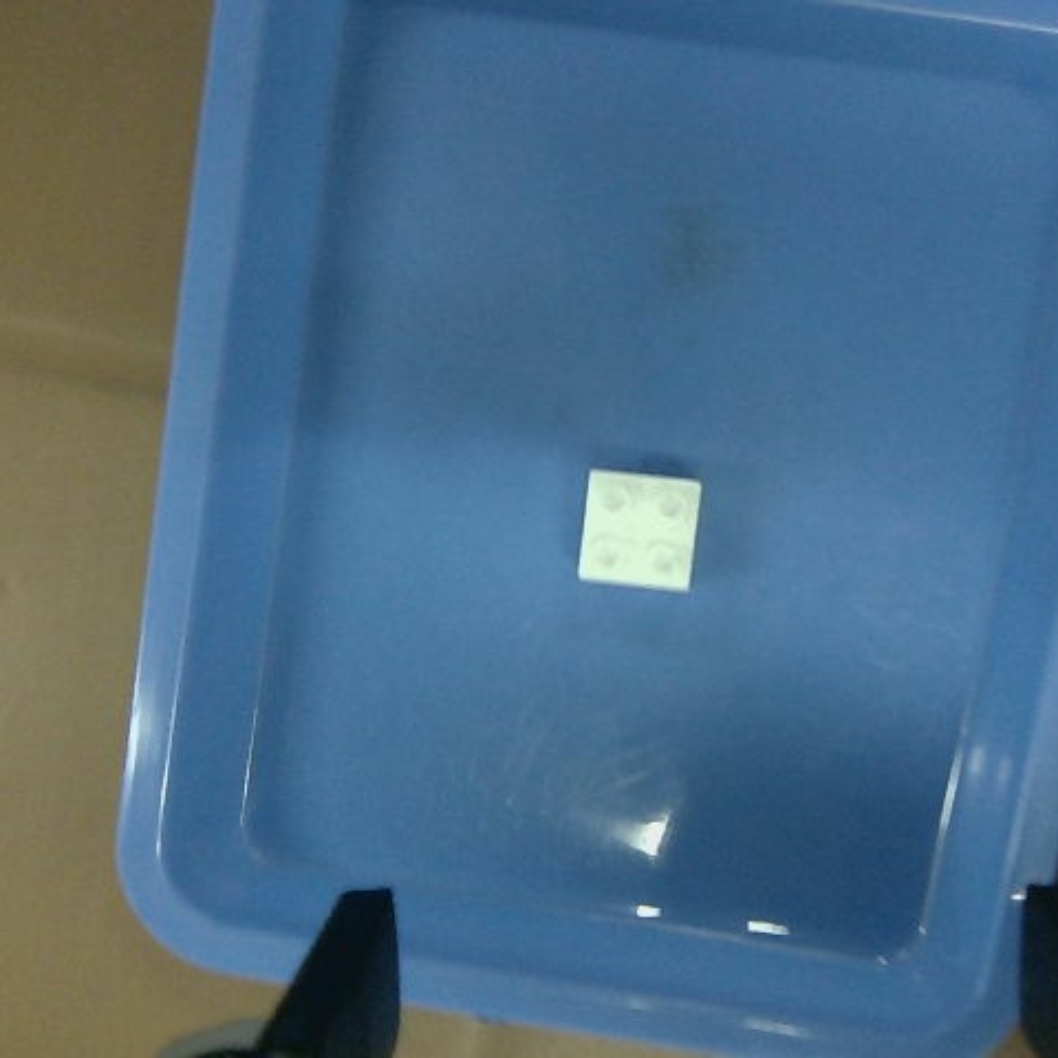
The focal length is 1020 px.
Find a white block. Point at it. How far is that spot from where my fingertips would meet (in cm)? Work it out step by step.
Where the fingertips would meet: at (713, 898), depth ~ 16.0 cm
White block: at (640, 516), depth ~ 31.3 cm
Ahead = object depth - fingertip depth = 31.3 - 16.0 = 15.3 cm
Right of the fingertips ~ -1.1 cm
Down from the fingertips ~ -6.2 cm
Distance = sqrt(ahead**2 + right**2 + down**2) = sqrt(15.3**2 + (-1.1)**2 + (-6.2)**2) = 16.5 cm
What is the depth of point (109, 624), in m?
0.341
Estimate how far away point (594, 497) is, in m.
0.311
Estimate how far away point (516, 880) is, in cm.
33.3
